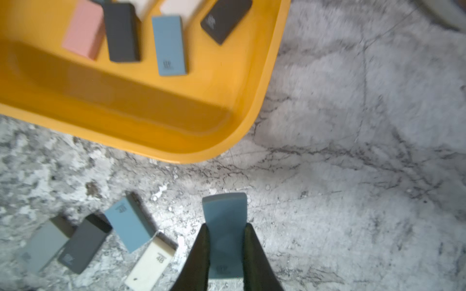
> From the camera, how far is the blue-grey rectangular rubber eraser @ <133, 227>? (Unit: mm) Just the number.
151
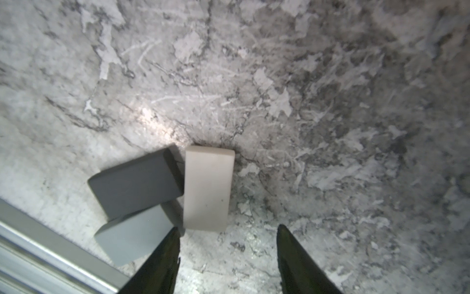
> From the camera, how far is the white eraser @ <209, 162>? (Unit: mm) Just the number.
85
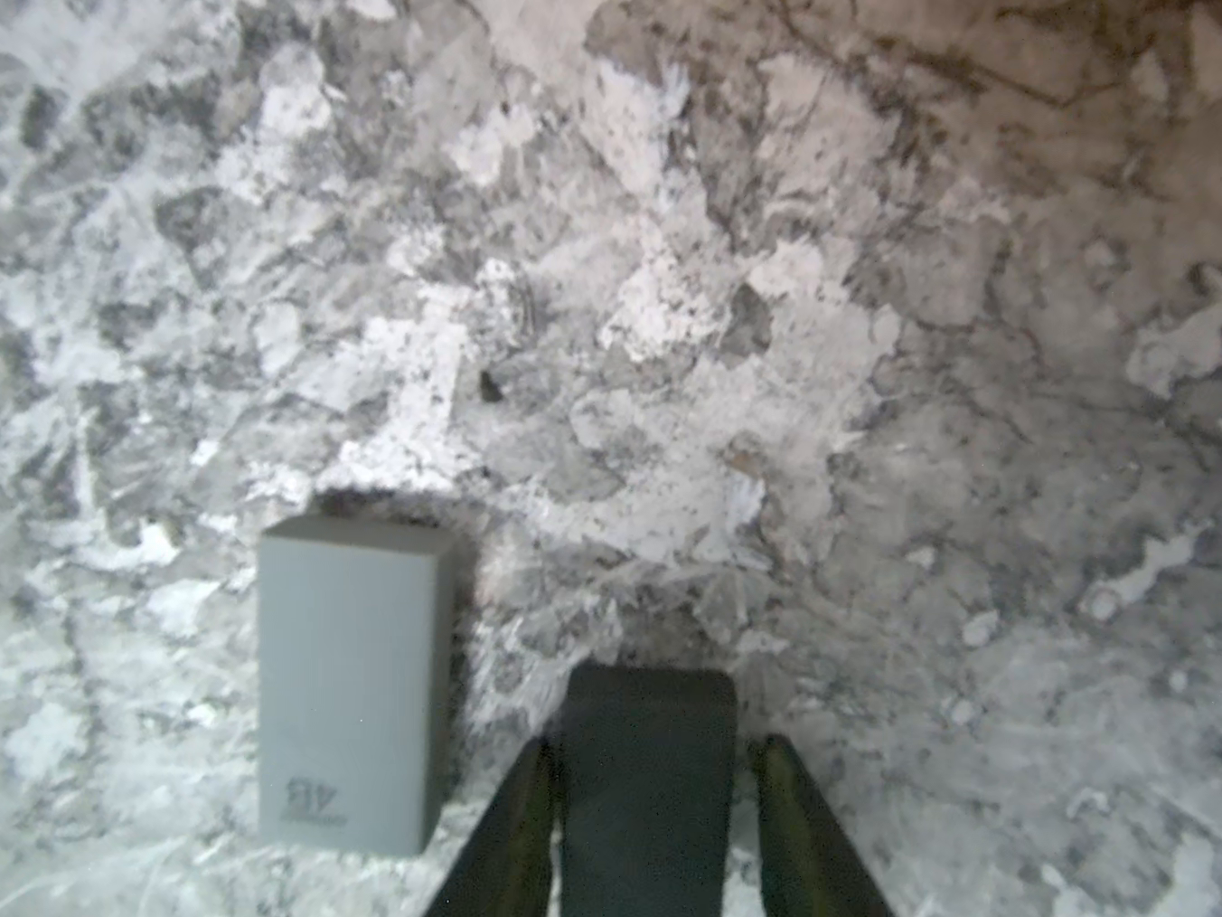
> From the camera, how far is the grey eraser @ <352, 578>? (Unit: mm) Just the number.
82
